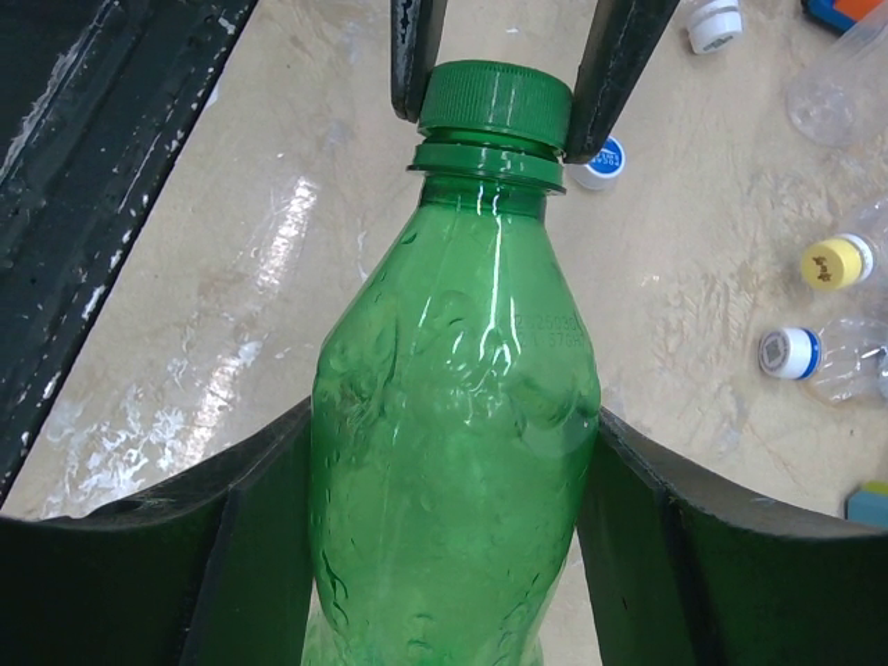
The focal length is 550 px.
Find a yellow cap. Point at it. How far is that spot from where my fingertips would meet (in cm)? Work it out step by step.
Where the fingertips would meet: pixel (449, 407), depth ≈ 14.9 cm
Yellow cap: pixel (830, 262), depth ≈ 31.1 cm
Ahead = object depth - fingertip depth = 31.1 - 14.9 = 16.2 cm
Right of the fingertips ≈ 21.8 cm
Down from the fingertips ≈ -6.3 cm
Total distance = √(ahead² + right² + down²) = √(16.2² + 21.8² + (-6.3)²) = 27.9 cm
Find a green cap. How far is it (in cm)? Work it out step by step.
Pixel: (501, 97)
Opposite edges: (426, 94), (569, 112)
Size in pixels = √((569 - 426)² + (112 - 94)²) = 144 px
Physical size ≈ 2.7 cm
Distance from the camera = focal length · physical size / size in pixels = 550 · 2.7 / 144 = 10.3 cm
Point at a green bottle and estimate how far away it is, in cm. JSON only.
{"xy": [454, 398], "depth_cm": 9.3}
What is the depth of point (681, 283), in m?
0.333
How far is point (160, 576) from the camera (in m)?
0.061
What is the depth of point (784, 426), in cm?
33.0
